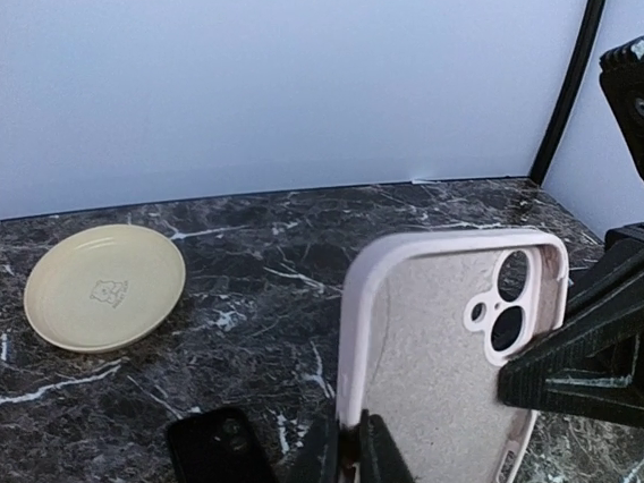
closest to fingertips between the beige plate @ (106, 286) and the phone @ (219, 458) - The phone
